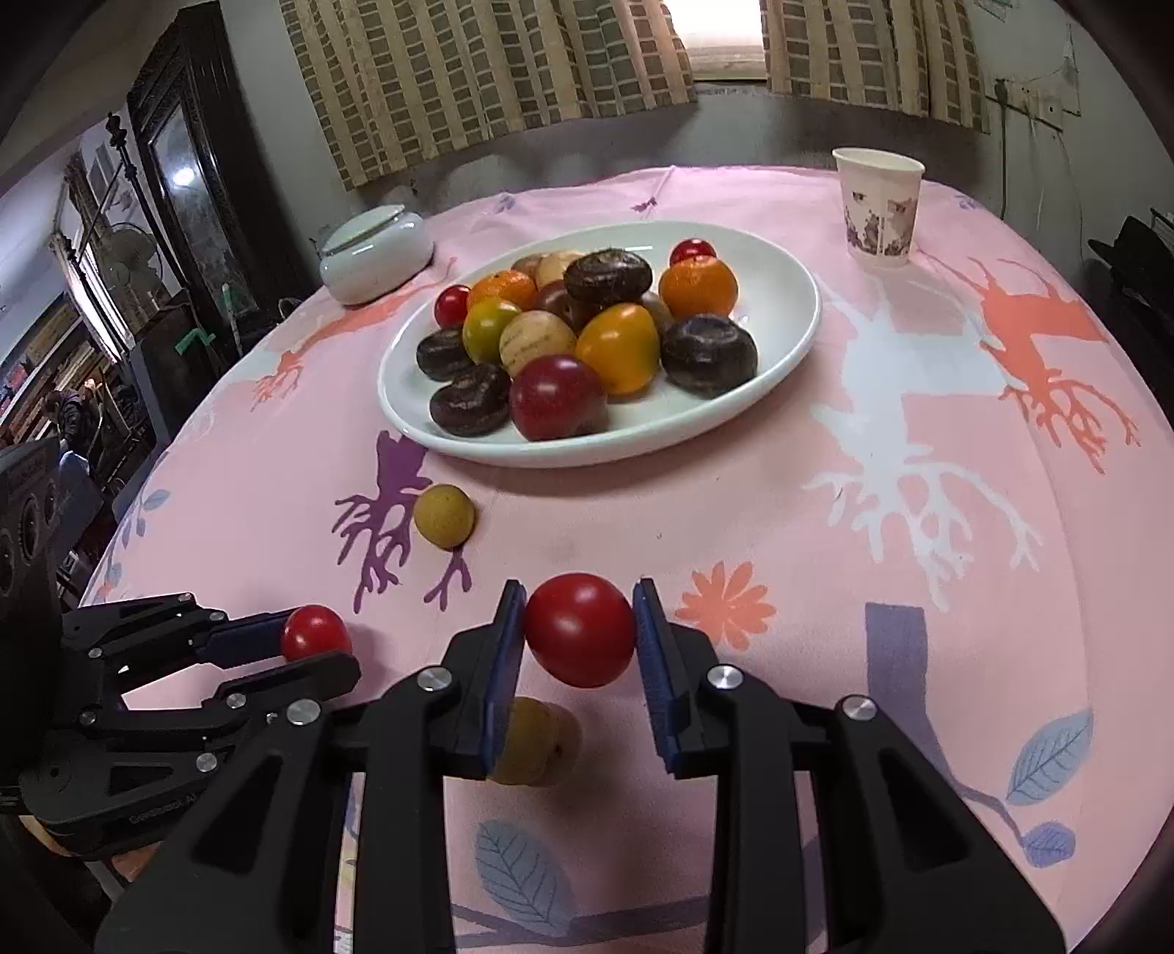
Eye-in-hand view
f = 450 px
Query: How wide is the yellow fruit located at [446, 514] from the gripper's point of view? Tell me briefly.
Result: It's about 1 inch across.
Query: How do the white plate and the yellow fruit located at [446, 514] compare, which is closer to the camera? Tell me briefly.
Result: The nearer one is the yellow fruit.
